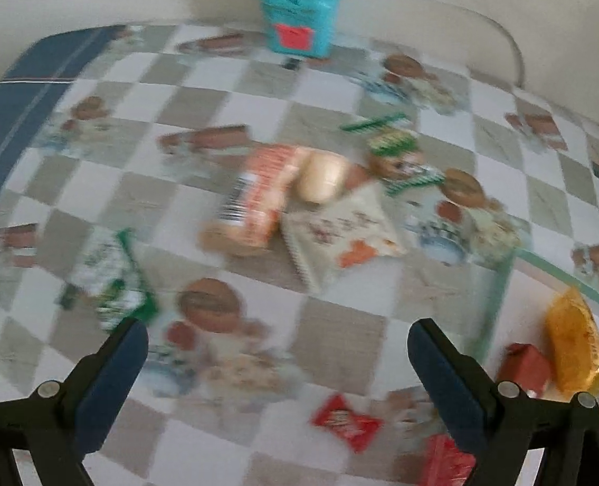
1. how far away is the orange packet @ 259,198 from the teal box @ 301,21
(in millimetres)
218
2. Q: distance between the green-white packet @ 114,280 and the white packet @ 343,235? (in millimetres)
175
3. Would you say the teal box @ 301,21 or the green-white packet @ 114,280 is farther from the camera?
teal box
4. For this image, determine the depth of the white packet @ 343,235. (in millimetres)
235
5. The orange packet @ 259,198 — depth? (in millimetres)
223
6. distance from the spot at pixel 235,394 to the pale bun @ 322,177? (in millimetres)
173
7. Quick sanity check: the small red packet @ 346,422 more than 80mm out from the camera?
yes
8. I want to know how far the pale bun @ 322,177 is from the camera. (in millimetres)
243
